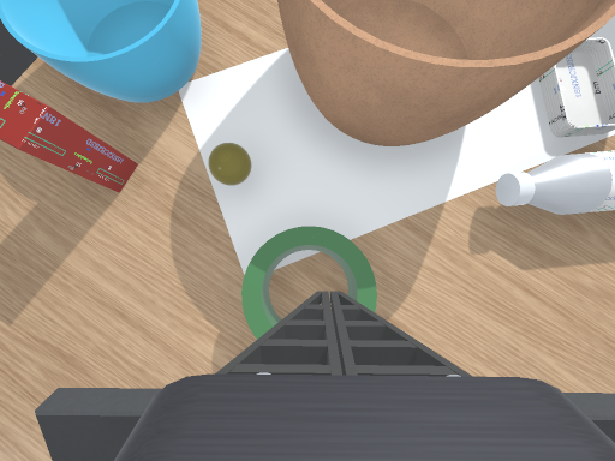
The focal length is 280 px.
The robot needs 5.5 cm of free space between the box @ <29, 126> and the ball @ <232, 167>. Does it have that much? Yes.
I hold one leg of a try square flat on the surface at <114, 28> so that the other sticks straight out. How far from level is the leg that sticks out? 90°.
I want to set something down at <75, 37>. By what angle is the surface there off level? 69°.
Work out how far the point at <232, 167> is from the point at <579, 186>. 29.5 cm.
